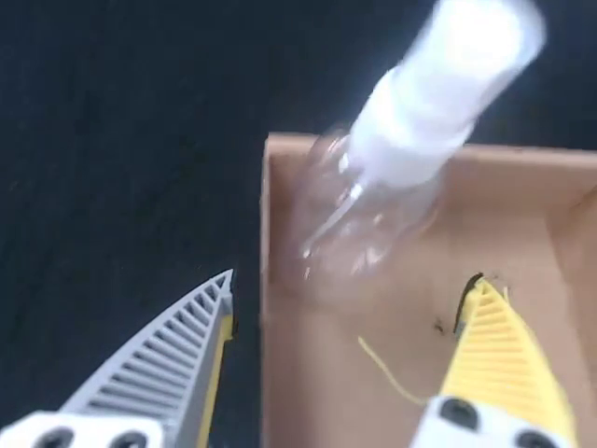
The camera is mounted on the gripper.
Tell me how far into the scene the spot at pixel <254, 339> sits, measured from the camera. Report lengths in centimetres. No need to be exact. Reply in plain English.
The depth of the spot at pixel <254, 339> is 18 centimetres.
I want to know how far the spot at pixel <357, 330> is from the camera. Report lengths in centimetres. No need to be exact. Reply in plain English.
From the lens, the spot at pixel <357, 330> is about 19 centimetres away.
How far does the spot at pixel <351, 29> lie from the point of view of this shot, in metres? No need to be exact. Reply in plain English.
The distance between the lens and the spot at pixel <351, 29> is 0.27 metres.
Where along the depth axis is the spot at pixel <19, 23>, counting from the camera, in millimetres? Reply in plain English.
Along the camera's viewing axis, the spot at pixel <19, 23> is 236 millimetres out.
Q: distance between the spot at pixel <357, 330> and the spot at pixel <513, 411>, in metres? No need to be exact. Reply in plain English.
The direct distance between the spot at pixel <357, 330> and the spot at pixel <513, 411> works out to 0.11 metres.
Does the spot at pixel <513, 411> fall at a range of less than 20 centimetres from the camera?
Yes
